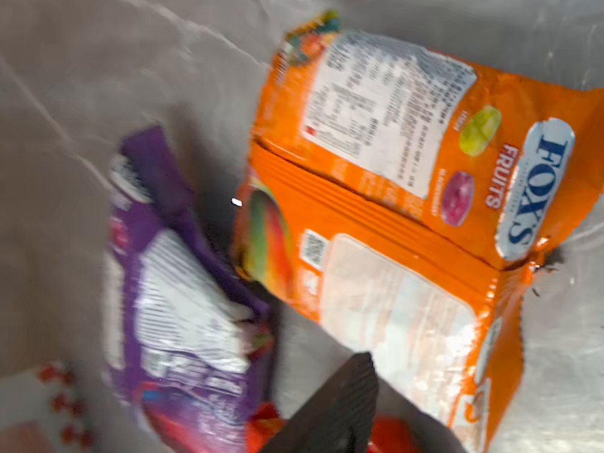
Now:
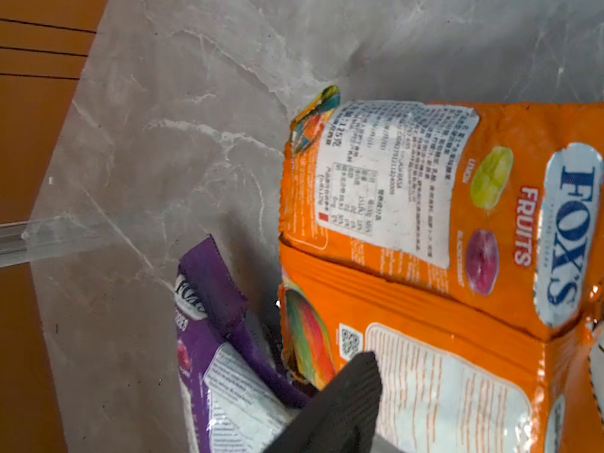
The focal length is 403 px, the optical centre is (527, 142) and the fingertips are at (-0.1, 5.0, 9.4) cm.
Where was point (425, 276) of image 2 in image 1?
[401, 201]
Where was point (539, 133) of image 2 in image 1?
[526, 103]
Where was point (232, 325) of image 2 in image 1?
[177, 214]
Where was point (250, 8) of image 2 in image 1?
out of view
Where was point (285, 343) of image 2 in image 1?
[235, 239]
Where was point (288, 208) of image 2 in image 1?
[270, 115]
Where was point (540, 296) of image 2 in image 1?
[502, 235]
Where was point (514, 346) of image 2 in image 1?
[471, 271]
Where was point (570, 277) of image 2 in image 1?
[529, 224]
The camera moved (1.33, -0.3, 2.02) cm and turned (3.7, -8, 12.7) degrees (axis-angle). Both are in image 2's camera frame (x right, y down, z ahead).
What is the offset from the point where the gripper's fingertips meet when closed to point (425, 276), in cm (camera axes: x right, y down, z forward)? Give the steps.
Match in image 1: (401, 201)
Lens distortion: small
Without the rotation = (401, 201) rotated by (-3.7, 8, -12.7) degrees = (477, 245)
Parallax in x = 477 - 425 = 52 px
Pixels from centre = 477 - 527 = -50 px
Depth = (focal length * move right - pixels from centre * move ahead) / parallax = (403 * 1.33 - (-50) * 2.02) / 52 = (535.99 - (-101)) / 52 = 636.99 / 52 = 12.2 cm
Right of the camera ≈ -3.1 cm
Down from the camera ≈ 3.8 cm
Offset = (right, down, depth) - fingertips = (-3.1, 3.8, 12.2) - (-0.1, 5.0, 9.4) = (-3.0, -1.2, 2.8) cm
Between the fingers? no
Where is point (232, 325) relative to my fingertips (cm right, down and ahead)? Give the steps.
Match in image 1: (177, 214)
Lens distortion: small
Without the rotation = (177, 214) rotated by (-3.7, 8, -12.7) degrees = (284, 296)
Parallax in x = 284 - 232 = 52 px
Pixels from centre = 284 - 527 = -243 px
Depth = (focal length * move right - pixels from centre * move ahead) / parallax = (403 * 1.33 - (-243) * 2.02) / 52 = (535.99 - (-490.86)) / 52 = 1026.85 / 52 = 19.7 cm
Right of the camera ≈ -14.4 cm
Down from the camera ≈ 8.4 cm
Offset = (right, down, depth) - fingertips = (-14.4, 8.4, 19.7) - (-0.1, 5.0, 9.4) = (-14.3, 3.4, 10.3) cm
Between the fingers? no
